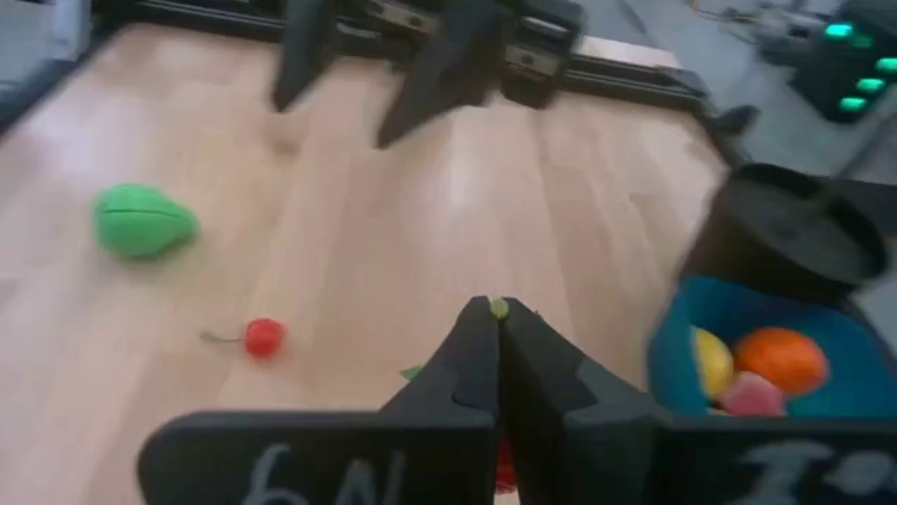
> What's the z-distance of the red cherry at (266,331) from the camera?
Depth: 281mm.
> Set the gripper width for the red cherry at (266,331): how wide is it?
Close to 22mm.
